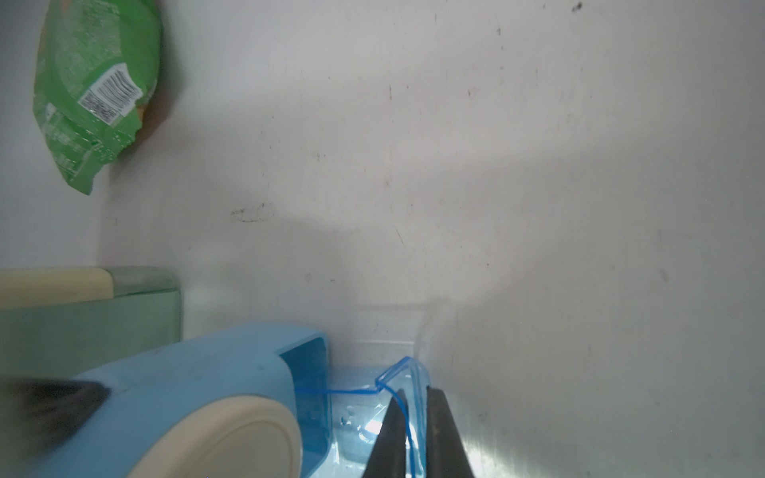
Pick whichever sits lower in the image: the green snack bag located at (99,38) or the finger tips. the finger tips
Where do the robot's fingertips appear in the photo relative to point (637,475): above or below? above
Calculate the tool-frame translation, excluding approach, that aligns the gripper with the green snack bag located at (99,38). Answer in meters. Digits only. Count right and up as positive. [-0.183, 0.120]
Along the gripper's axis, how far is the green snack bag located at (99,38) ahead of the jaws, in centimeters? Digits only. 13.2
